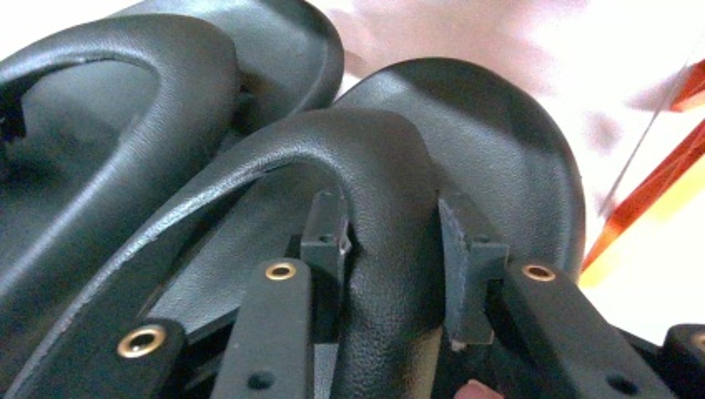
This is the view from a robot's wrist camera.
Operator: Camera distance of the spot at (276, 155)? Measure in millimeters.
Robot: 97
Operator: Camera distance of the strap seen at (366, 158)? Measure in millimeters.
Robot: 92
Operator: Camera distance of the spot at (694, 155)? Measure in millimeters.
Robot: 113
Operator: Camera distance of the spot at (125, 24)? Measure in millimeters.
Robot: 100
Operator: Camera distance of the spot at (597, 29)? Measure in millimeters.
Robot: 202
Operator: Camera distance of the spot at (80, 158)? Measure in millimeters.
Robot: 127
